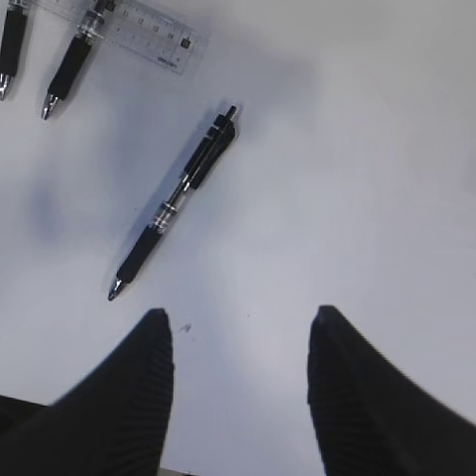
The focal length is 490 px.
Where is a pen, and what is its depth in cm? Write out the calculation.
Position in the image: (222, 133)
Edges: (113, 299), (236, 110)
Apparent size = √((236 − 113)² + (299 − 110)²) = 225 px
Physical size ≈ 14.4 cm
Distance = focal length × physical size ÷ apparent size = 490 × 14.4 ÷ 225 = 31.4 cm
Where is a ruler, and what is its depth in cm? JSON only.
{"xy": [136, 27], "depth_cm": 30.2}
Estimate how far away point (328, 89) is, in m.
0.31
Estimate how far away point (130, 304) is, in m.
0.32
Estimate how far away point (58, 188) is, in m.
0.32
